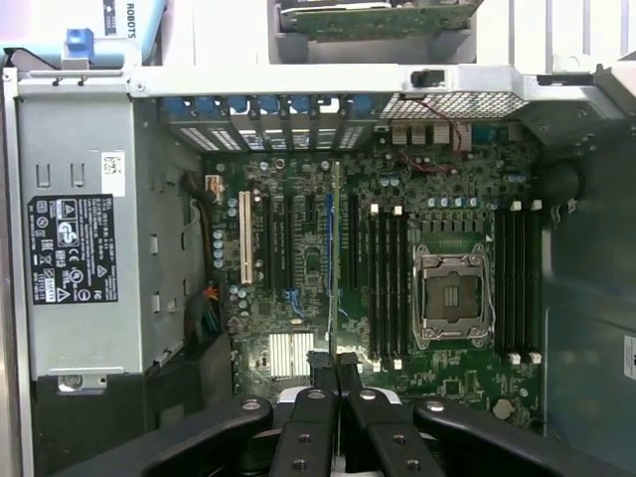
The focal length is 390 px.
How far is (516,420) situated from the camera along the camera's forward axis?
1.275 ft

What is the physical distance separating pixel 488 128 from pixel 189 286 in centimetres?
30.6

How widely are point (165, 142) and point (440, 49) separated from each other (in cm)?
28.0

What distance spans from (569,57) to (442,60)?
13.5 cm

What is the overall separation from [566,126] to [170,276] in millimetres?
315

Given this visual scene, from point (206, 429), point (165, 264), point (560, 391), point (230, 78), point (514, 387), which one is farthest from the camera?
point (514, 387)

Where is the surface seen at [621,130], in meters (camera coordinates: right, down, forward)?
(0.212, -0.078, 0.270)

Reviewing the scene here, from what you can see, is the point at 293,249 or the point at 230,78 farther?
the point at 293,249

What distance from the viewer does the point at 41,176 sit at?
8.92 inches

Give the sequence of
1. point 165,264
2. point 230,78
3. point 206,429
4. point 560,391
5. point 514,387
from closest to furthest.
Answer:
point 206,429
point 230,78
point 165,264
point 560,391
point 514,387

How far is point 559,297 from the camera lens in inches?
14.20

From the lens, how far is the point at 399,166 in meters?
0.377

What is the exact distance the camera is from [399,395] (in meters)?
0.384

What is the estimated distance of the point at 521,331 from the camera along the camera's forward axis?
0.385 meters

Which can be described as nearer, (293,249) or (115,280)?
(115,280)

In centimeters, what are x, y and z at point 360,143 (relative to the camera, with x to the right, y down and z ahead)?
(3.8, -8.7, 34.3)

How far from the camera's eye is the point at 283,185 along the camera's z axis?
376 mm

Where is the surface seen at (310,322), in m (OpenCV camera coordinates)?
(-0.006, 0.077, 0.381)

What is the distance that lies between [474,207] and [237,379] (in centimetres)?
28.6

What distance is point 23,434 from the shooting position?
230 millimetres

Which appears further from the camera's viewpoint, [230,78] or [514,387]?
[514,387]

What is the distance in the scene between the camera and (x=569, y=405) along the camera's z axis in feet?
1.132

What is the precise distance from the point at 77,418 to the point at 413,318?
284 millimetres
